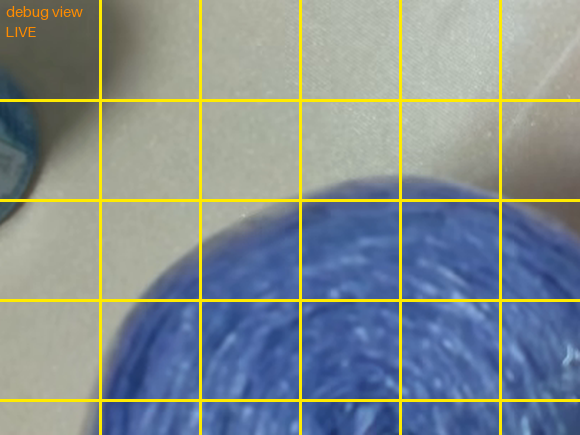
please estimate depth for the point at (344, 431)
73 millimeters
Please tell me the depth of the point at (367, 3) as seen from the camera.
215 millimeters
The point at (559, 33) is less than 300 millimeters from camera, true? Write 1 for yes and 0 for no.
1
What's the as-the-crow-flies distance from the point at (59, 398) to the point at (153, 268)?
37 millimeters
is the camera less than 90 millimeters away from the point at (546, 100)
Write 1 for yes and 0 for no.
0
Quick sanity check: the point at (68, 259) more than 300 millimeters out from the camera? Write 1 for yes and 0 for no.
0
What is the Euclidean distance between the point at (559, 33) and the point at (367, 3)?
47 millimeters
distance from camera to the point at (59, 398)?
204 millimeters
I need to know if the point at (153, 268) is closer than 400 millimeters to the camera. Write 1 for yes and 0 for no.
1
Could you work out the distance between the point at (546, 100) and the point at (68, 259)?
120 millimeters
